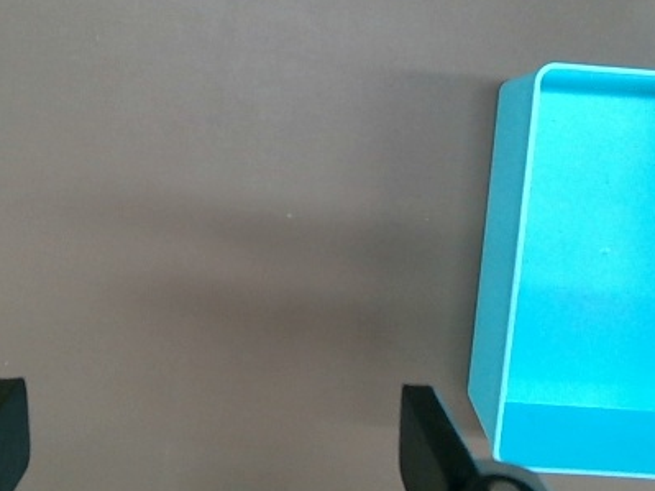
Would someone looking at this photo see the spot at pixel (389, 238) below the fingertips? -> No.
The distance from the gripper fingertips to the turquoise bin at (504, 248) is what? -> Something like 16.1 in.
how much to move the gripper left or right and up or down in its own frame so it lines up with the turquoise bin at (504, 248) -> It's 8.3 in right and 1.8 in down.
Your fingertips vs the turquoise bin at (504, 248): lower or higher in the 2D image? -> The fingertips are lower in the 2D image.
